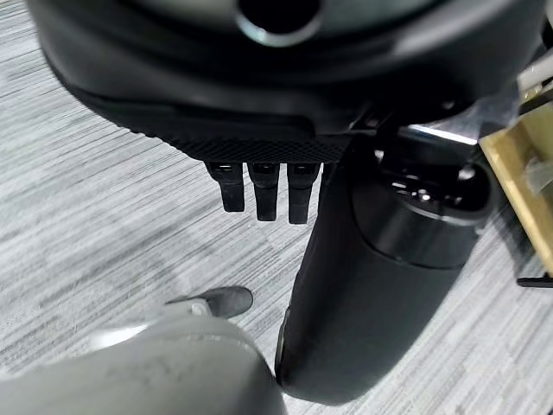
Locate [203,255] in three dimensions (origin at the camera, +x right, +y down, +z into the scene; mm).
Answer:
(-183, 80, 552)

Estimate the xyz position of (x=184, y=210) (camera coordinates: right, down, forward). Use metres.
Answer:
(-0.224, -0.015, 0.556)

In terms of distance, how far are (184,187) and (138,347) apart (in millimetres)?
508

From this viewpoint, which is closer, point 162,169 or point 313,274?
point 313,274

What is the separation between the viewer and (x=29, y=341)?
458mm

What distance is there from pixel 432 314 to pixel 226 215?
0.55 meters

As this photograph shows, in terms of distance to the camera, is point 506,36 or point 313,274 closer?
point 506,36

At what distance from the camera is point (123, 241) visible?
51.9cm

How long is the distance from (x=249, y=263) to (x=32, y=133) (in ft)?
1.65

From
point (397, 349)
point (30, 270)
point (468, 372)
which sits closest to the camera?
point (397, 349)

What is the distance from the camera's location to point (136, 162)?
21.76 inches

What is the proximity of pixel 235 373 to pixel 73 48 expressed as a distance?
0.10m

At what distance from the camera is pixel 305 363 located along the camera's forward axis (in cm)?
7.3

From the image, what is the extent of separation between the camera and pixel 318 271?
0.203 feet

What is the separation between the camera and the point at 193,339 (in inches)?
4.21

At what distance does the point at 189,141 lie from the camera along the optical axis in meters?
0.07

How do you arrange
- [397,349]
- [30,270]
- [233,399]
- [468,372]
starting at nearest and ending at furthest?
[397,349] → [233,399] → [30,270] → [468,372]

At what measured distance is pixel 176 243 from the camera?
0.54m

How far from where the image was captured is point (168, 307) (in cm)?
51.7

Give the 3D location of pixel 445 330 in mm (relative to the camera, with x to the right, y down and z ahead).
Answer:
(426, 310, 720)

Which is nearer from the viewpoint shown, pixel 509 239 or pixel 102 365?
pixel 102 365

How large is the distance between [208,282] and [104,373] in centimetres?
47.3

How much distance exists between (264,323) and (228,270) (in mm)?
143
